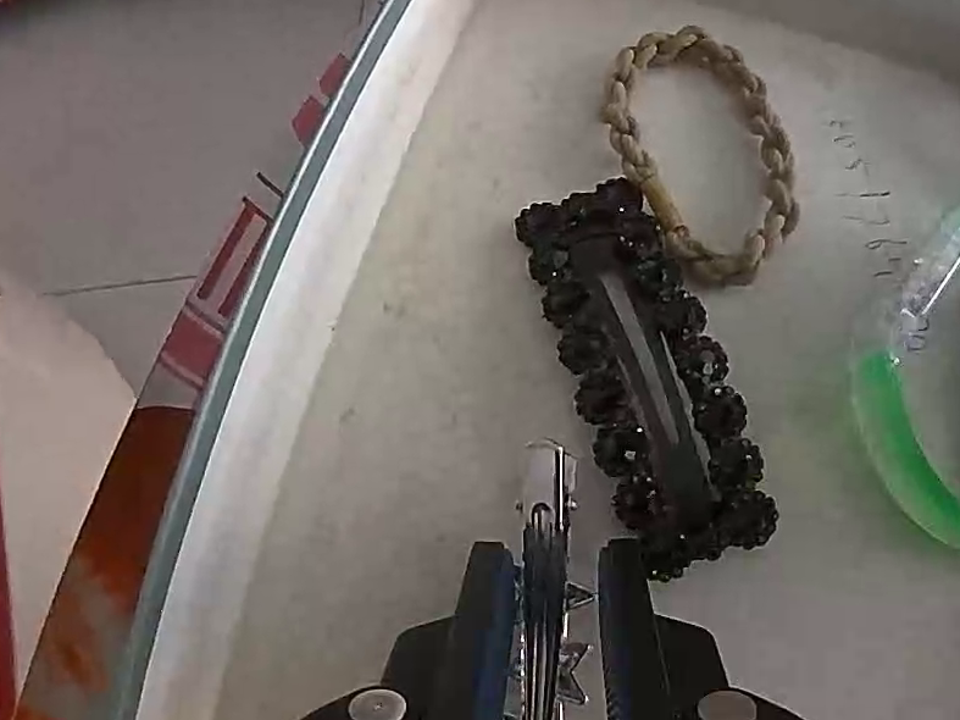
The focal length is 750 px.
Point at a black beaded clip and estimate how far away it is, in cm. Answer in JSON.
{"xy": [637, 343], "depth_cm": 14.1}
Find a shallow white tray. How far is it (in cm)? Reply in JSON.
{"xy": [386, 376], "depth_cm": 14.8}
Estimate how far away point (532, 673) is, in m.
0.121
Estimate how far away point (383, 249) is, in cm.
15.6
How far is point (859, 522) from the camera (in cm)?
13.7
